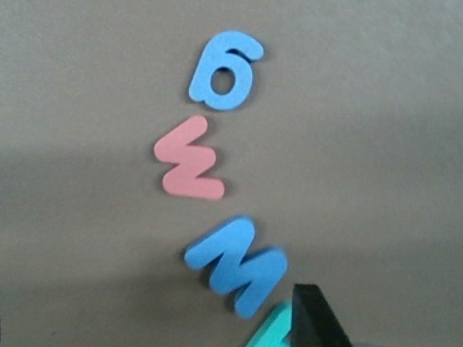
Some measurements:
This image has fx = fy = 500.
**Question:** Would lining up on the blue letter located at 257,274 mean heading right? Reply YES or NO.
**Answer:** YES

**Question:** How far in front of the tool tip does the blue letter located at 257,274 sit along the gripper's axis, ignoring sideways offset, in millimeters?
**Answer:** About 42 millimeters.

